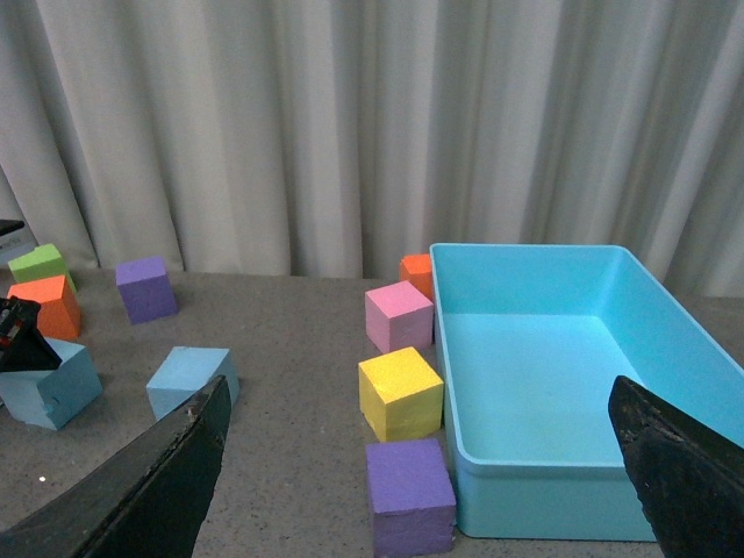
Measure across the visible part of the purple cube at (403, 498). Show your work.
True size ≈ 5.7 cm
Opposite edges: (370, 501), (452, 494)
Size in pixels = √((452 - 370)² + (501 - 494)²) = 82 px
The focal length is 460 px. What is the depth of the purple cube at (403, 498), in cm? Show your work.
Depth = focal length × true size / size in pixels = 460 × 5.7 / 82 = 32.0 cm
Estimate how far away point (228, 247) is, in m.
0.704
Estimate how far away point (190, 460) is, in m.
0.081
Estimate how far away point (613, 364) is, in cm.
53.1
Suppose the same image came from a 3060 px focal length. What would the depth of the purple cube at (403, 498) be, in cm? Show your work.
Depth = focal length × true size / size in pixels = 3060 × 5.7 / 82 = 212.7 cm
